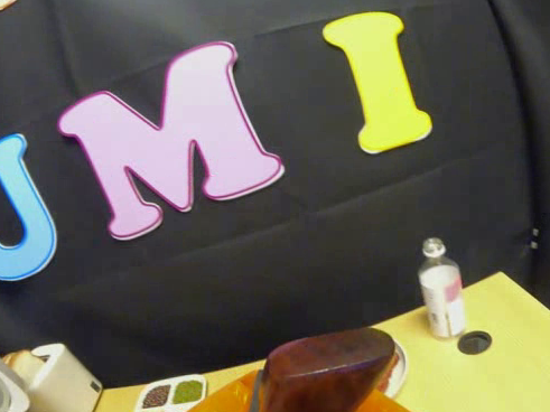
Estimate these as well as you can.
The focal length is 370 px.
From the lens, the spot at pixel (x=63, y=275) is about 0.66 m away.
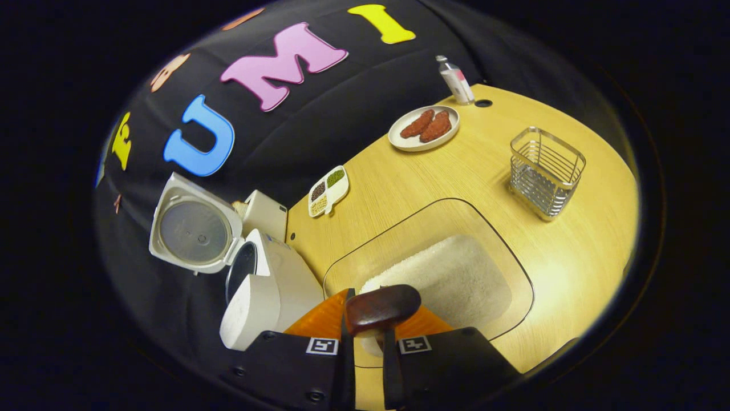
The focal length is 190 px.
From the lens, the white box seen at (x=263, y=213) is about 0.52 m away.
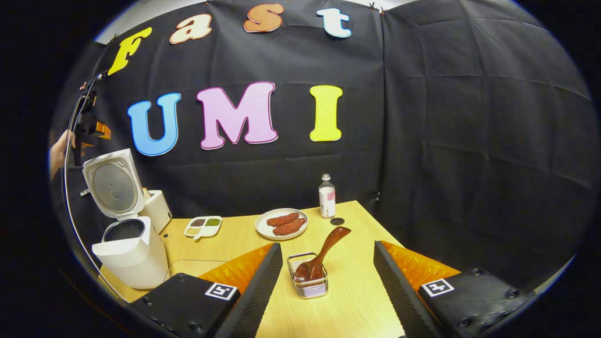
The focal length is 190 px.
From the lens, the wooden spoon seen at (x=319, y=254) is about 0.34 m away.
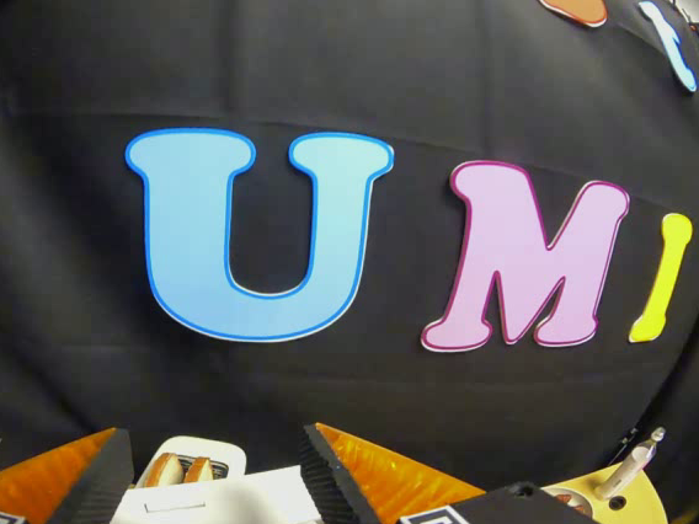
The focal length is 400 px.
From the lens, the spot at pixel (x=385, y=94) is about 0.47 m away.
